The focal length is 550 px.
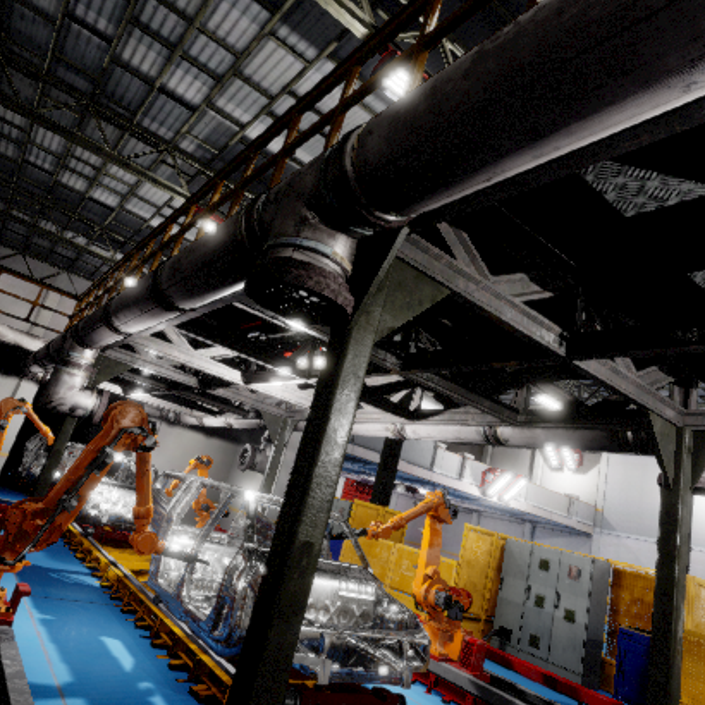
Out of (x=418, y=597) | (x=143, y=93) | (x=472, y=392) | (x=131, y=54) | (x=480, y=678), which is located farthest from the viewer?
(x=143, y=93)

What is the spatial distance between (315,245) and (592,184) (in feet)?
6.33

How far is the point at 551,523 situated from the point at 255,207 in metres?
28.6

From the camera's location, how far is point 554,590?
10796mm

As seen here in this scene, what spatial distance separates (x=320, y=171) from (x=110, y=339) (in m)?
5.59

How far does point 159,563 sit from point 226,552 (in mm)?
1153

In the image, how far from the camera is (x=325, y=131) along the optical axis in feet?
37.7

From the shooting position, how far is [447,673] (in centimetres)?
710

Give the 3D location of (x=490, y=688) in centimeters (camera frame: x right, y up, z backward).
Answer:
(164, -392, -659)

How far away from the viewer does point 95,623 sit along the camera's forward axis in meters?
6.71

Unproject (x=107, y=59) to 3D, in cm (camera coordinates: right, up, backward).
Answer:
(-492, 593, -1101)

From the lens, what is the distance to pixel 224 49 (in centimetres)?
988

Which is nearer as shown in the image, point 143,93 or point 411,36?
point 411,36

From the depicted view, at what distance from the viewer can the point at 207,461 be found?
50.0ft

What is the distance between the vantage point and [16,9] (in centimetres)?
1044

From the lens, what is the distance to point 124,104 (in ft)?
40.8

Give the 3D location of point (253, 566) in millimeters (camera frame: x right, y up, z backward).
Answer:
(-925, -2012, -5361)

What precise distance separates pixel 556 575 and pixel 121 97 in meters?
13.7

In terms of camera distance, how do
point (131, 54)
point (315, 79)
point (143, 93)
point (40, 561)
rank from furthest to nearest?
point (143, 93)
point (131, 54)
point (315, 79)
point (40, 561)

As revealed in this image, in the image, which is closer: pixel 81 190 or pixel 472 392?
pixel 472 392

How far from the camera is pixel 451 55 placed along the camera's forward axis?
8.30 metres

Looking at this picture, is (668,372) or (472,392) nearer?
(668,372)

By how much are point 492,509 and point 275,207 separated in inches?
1126
